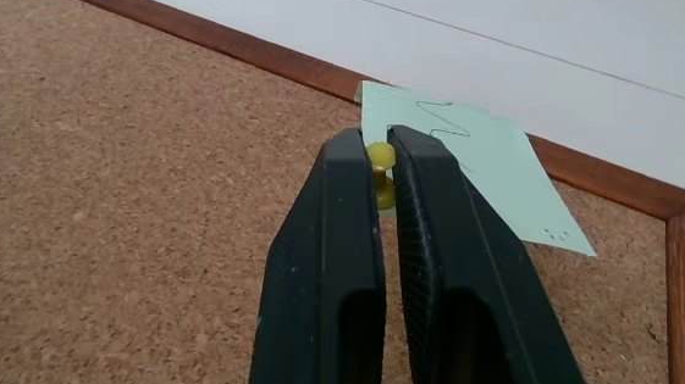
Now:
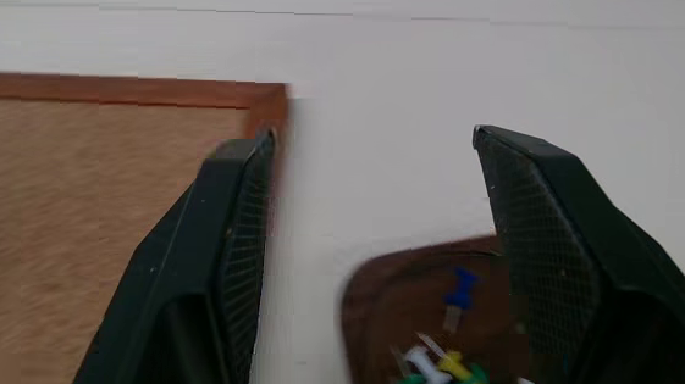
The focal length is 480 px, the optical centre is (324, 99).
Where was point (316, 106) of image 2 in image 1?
out of view
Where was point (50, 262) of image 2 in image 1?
hidden
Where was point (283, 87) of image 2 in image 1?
out of view
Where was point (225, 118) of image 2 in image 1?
[631, 224]
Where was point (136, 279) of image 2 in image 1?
on the gripper
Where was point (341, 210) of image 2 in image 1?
out of view
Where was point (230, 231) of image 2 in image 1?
on the gripper
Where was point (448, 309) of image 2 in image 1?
out of view
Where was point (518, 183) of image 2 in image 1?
on the gripper
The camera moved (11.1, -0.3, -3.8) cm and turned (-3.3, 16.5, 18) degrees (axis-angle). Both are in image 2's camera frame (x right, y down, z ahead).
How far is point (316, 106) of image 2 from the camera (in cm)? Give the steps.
Same point in image 1: out of view, so can't triangulate
Estimated depth ≈ 25.0 cm
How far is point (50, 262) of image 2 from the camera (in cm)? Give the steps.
Same point in image 1: hidden, so can't triangulate
Estimated depth ≈ 17.7 cm
